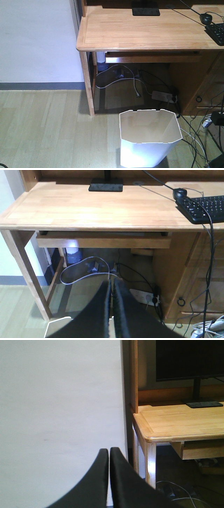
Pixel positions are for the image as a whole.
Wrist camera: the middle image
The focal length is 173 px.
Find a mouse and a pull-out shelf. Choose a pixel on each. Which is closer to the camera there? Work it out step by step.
Mouse: pixel (179, 194), depth ≈ 77.6 cm
Pull-out shelf: pixel (103, 239), depth ≈ 67.6 cm
Comparison: 67.6 < 77.6
Closer to the camera: pull-out shelf
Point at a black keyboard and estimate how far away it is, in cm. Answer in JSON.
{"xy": [206, 206], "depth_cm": 67.5}
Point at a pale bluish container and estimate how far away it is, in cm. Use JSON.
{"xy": [73, 252], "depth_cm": 148.9}
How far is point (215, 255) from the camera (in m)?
0.737
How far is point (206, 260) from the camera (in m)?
0.752
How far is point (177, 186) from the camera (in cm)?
90.7
